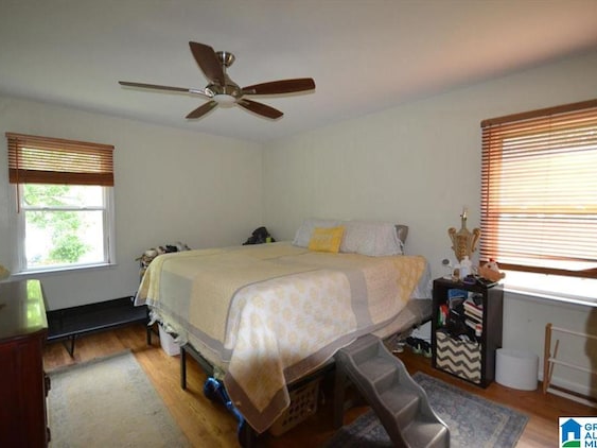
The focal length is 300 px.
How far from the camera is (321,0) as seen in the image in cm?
155

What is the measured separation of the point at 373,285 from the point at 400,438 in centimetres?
98

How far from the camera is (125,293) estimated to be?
11.5ft

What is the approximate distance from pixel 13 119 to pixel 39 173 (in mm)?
509

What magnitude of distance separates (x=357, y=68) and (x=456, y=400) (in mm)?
2498

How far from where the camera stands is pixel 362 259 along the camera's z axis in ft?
8.76

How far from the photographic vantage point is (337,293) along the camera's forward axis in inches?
80.9

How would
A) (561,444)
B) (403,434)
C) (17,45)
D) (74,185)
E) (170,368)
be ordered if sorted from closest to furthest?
(561,444) < (403,434) < (17,45) < (170,368) < (74,185)

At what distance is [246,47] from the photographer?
197 centimetres

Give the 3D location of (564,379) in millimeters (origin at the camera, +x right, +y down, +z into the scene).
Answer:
(1951, 1139, 2216)

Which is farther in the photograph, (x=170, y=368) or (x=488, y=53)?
(x=170, y=368)

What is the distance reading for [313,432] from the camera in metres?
1.87

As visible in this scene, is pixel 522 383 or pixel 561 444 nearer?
pixel 561 444

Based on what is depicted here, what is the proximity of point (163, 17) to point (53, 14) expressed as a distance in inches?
23.1

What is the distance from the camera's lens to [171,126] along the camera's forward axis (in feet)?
12.4

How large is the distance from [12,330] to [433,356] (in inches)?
108

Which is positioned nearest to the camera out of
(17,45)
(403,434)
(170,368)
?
(403,434)

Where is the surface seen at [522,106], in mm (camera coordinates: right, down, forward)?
(1750, -915, 2366)

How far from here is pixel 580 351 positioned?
2.16 m

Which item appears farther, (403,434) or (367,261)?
(367,261)

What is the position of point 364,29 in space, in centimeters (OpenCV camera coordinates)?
(39, -115, 179)

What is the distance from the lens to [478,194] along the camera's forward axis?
8.54 ft

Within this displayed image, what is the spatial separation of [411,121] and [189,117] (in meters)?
2.10
